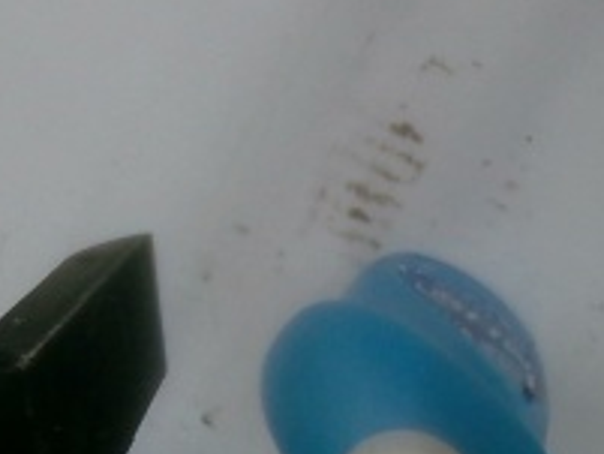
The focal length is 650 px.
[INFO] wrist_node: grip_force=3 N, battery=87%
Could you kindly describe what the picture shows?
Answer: The picture shows a pale surface with brownish smudges and specks, with a rounded blue object at the bottom and a dark, angular gripper finger at the left.
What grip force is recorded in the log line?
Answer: 3 N
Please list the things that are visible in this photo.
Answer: Dark gripper finger, rounded blue object, brownish marks, pale surface
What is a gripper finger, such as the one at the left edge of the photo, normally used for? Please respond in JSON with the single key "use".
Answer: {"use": "gripping and holding objects"}
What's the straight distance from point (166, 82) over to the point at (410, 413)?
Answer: about 0.247 metres
